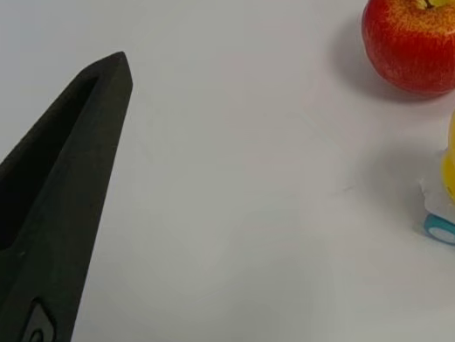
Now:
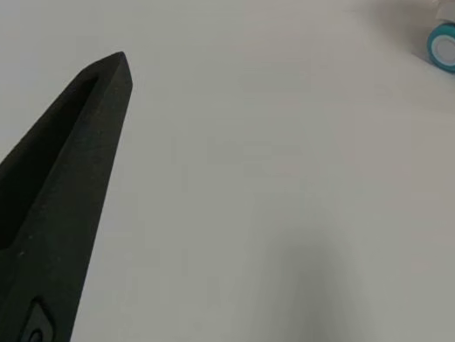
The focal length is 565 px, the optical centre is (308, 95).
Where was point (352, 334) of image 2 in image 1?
out of view
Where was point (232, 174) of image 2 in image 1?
out of view
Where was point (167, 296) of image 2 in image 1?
out of view
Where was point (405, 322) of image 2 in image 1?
out of view
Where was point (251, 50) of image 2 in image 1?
[276, 282]
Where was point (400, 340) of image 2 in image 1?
out of view
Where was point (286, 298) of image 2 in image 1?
out of view
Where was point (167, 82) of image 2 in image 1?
out of view
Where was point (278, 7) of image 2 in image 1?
[280, 211]
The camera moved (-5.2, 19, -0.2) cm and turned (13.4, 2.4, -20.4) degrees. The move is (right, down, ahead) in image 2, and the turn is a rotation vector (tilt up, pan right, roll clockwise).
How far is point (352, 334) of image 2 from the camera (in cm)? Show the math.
In image 1: out of view, so can't triangulate
Depth by eye ≈ 18.7 cm
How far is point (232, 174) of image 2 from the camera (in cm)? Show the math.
In image 1: out of view, so can't triangulate
Depth by eye ≈ 23.5 cm
